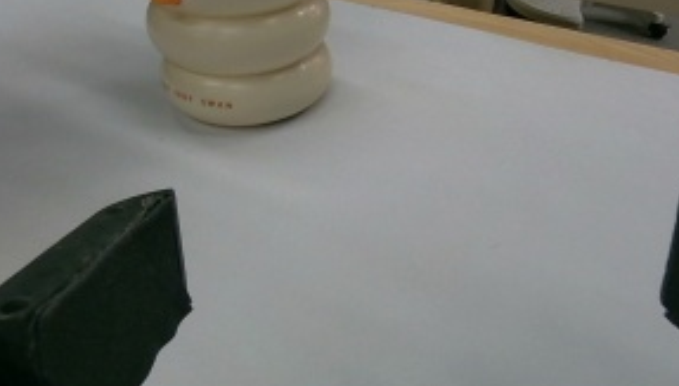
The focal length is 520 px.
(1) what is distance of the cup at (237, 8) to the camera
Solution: about 9.9 in
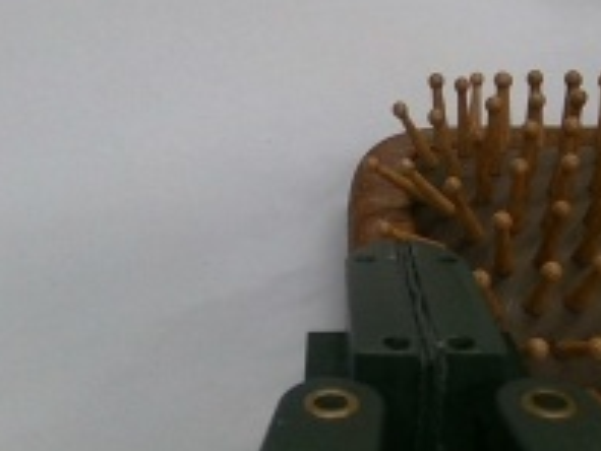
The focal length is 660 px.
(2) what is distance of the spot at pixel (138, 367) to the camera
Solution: about 5.1 in
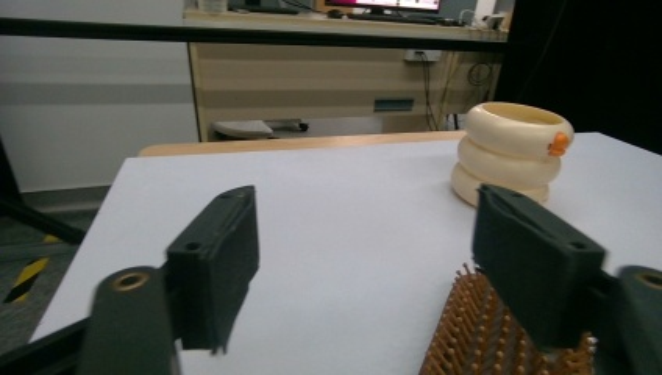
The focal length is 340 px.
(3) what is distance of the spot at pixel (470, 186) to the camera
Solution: about 14.1 in
